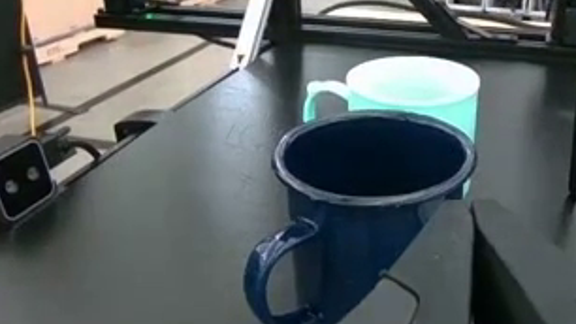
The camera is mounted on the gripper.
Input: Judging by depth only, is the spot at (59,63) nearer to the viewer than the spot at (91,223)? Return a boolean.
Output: false
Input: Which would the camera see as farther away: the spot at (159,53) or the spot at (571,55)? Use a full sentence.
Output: Of the spot at (159,53) and the spot at (571,55), the camera is farther from the spot at (159,53).
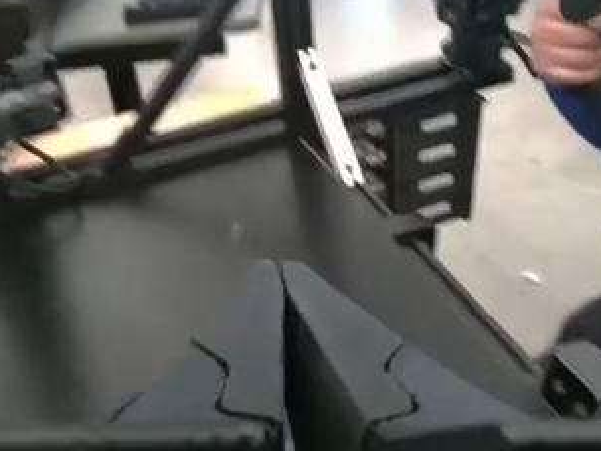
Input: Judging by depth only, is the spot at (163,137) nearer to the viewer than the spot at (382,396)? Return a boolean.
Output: false
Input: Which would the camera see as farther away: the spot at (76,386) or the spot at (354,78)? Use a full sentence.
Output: Of the spot at (76,386) and the spot at (354,78), the camera is farther from the spot at (354,78).
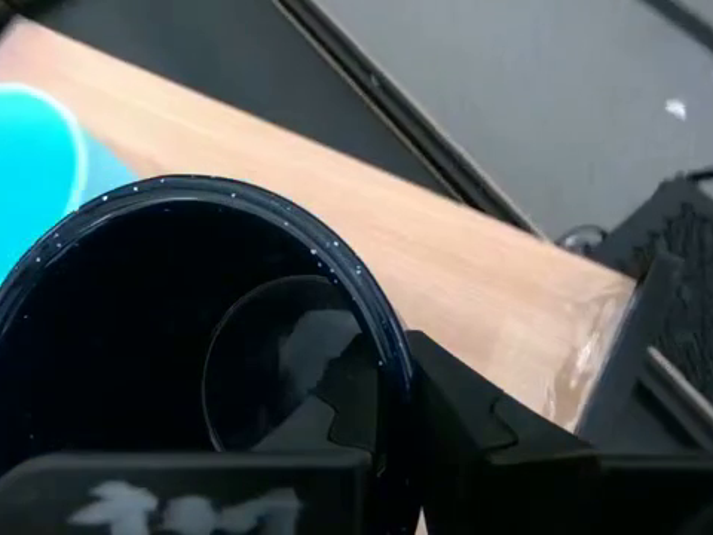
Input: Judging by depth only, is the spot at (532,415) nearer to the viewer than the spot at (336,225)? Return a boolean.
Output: true
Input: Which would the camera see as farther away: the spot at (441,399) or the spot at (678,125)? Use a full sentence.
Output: Of the spot at (441,399) and the spot at (678,125), the camera is farther from the spot at (678,125).
